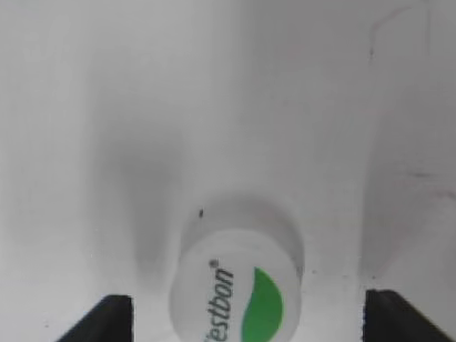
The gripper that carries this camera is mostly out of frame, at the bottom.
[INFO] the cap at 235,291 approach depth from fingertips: 0.007 m
